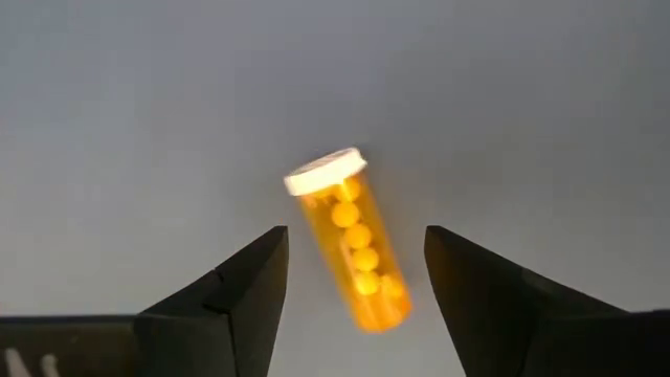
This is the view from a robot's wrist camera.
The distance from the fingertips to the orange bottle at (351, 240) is 9 mm.
